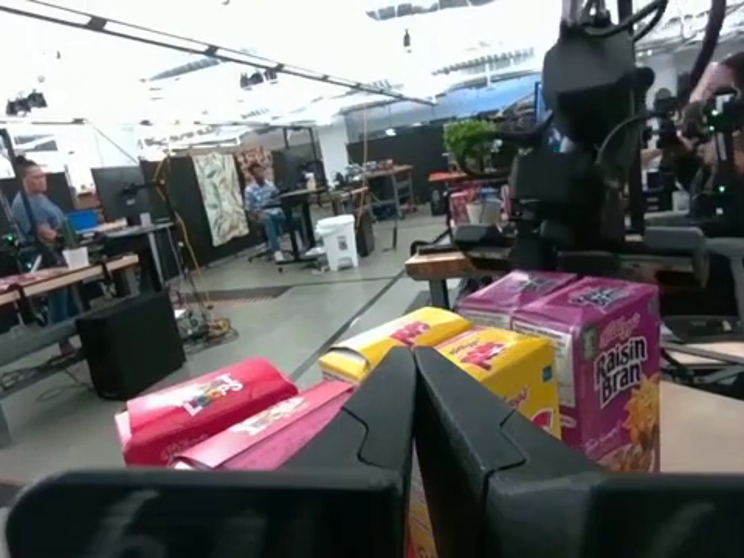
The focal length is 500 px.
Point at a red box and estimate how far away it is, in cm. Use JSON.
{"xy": [169, 419], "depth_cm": 20.3}
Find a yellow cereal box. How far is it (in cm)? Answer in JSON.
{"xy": [427, 326], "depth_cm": 24.9}
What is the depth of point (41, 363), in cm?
349.9
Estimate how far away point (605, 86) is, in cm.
32.9
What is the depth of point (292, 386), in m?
0.225
